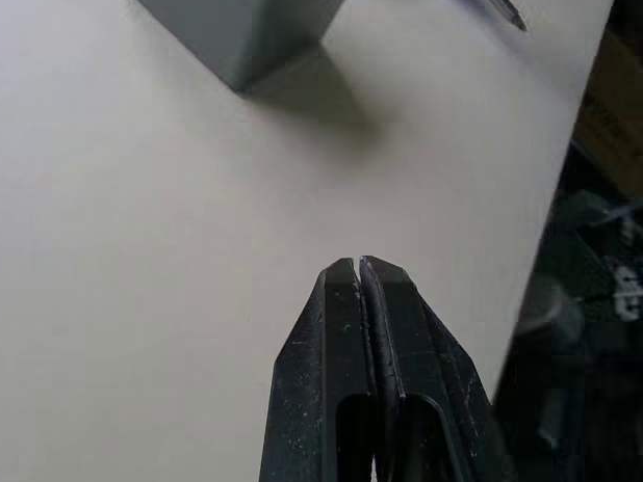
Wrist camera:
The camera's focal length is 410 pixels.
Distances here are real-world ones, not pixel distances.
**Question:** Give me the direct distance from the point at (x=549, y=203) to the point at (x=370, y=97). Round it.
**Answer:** 14 centimetres

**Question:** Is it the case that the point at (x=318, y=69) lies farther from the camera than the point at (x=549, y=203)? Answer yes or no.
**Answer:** no

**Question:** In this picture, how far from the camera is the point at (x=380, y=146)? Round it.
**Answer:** 22 centimetres

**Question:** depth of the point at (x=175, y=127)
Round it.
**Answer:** 17 centimetres

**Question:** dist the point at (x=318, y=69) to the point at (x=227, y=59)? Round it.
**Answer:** 6 centimetres

